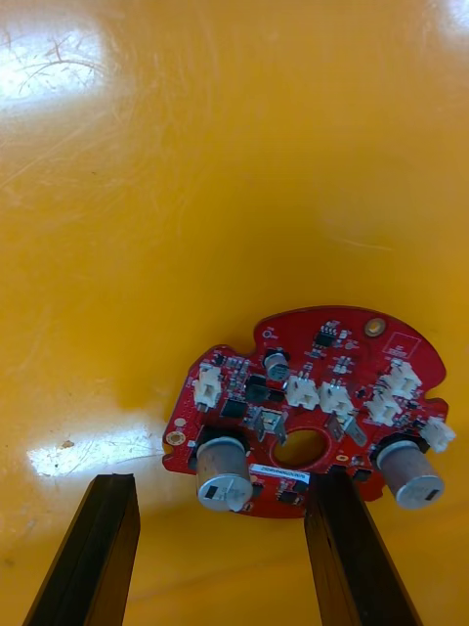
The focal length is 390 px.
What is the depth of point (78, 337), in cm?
11.2
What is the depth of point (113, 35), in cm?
9.0
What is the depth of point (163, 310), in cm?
11.4
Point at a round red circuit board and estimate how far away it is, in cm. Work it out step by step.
Location: (313, 411)
Edges: (168, 421), (446, 402)
Apparent size = √((446 - 168)² + (421 - 402)²) = 279 px
True size ≈ 9.1 cm
Depth = focal length · true size / apparent size = 390 · 9.1 / 279 = 12.7 cm
